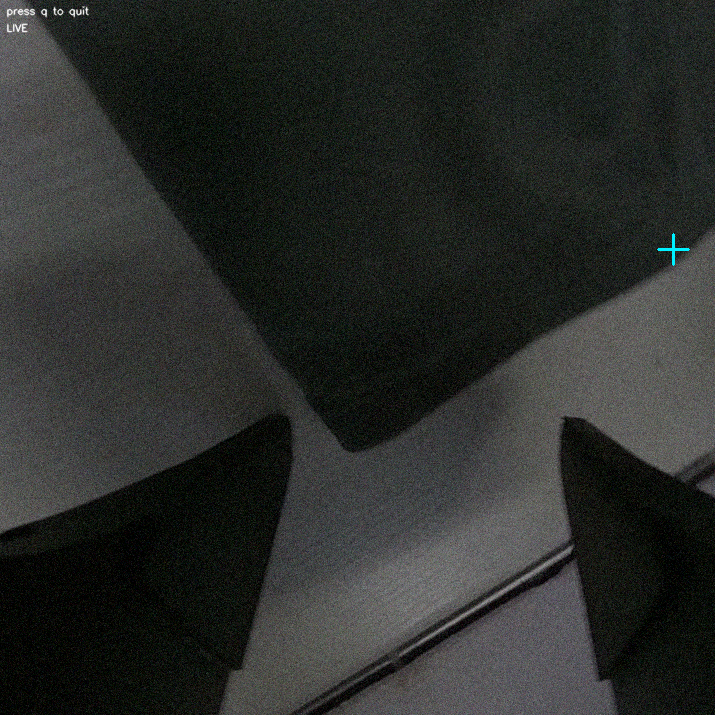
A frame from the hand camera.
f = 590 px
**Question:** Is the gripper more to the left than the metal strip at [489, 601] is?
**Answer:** yes

